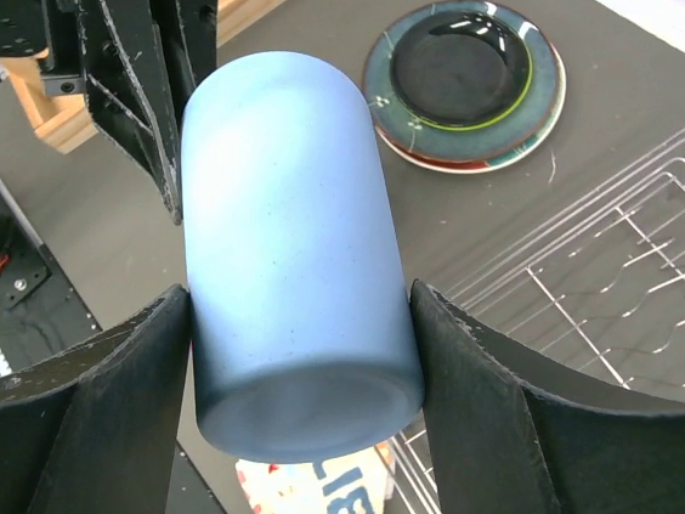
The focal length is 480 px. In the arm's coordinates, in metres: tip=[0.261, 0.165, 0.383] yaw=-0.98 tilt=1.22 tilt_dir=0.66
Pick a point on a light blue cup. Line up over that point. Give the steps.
Light blue cup: at (310, 376)
Where the gripper would land: (305, 293)
Error right in the picture ≈ 0.008 m
Error up in the picture ≈ -0.026 m
Picture right, in the arm's axes = (cos(yaw), sin(yaw)) = (cos(-0.98), sin(-0.98)) = (0.557, -0.830)
Picture up, in the arm's axes = (-sin(yaw), cos(yaw)) = (0.830, 0.557)
Move = error right × picture right + error up × picture up = 0.008 × (0.557, -0.830) + (-0.026) × (0.830, 0.557) = (-0.017, -0.021) m
Goal = tip + move = (0.261, 0.165) + (-0.017, -0.021) = (0.244, 0.144) m
Length of the move = √((-0.017)² + (-0.021)²) = 0.027 m
Lined up before moving (within 0.02 m)? 0.027 ≥ 0.02, so no
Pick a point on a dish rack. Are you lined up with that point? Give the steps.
Dish rack: at (599, 291)
Where the gripper would land: (305, 293)
Error right in the picture ≈ 0.230 m
Error up in the picture ≈ 0.068 m
Picture right, in the arm's axes = (cos(yaw), sin(yaw)) = (cos(-0.98), sin(-0.98)) = (0.557, -0.830)
Picture up, in the arm's axes = (-sin(yaw), cos(yaw)) = (0.830, 0.557)
Move = error right × picture right + error up × picture up = 0.230 × (0.557, -0.830) + 0.068 × (0.830, 0.557) = (0.185, -0.153) m
Goal = tip + move = (0.261, 0.165) + (0.185, -0.153) = (0.446, 0.012) m
Length of the move = √(0.185² + (-0.153)²) = 0.240 m
Lined up (within 0.02 m)? 0.240 ≥ 0.02, so no
